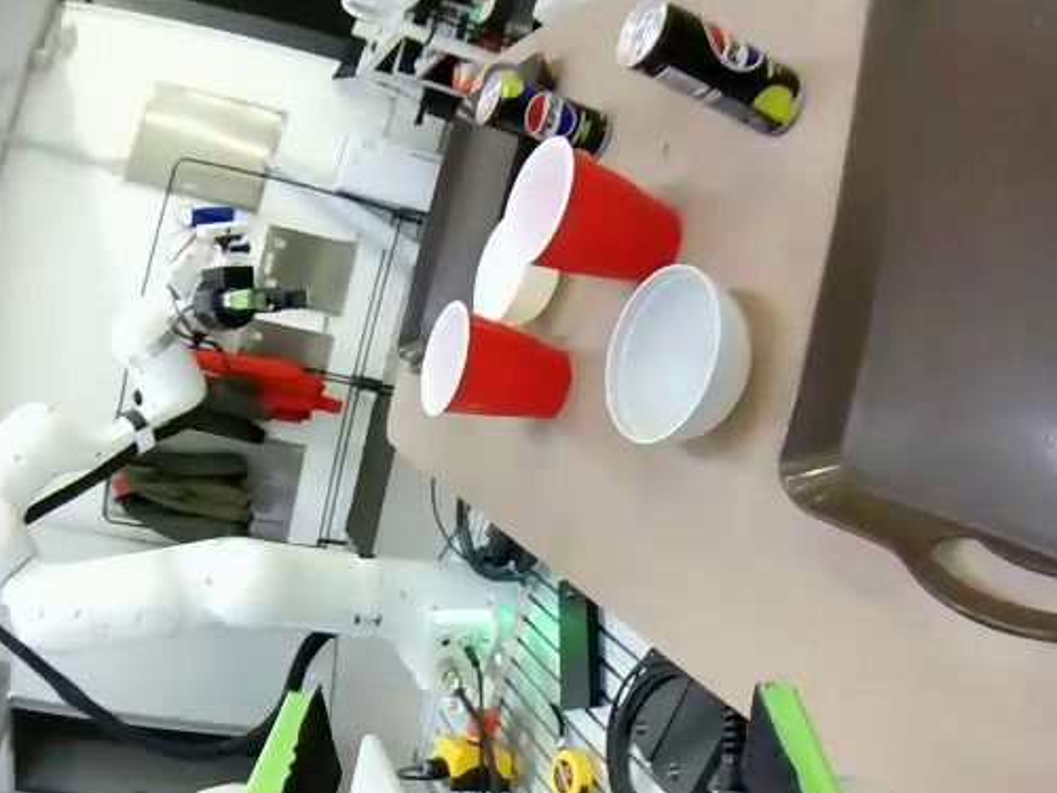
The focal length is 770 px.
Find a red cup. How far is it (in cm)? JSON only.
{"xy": [487, 369], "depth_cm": 60.3}
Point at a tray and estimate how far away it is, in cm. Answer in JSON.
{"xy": [994, 396], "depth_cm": 29.5}
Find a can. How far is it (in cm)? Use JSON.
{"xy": [671, 45], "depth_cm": 38.6}
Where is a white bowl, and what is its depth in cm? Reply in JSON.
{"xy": [679, 354], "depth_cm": 48.9}
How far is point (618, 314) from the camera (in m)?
0.604
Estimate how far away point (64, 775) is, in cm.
426.9
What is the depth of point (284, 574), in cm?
89.0
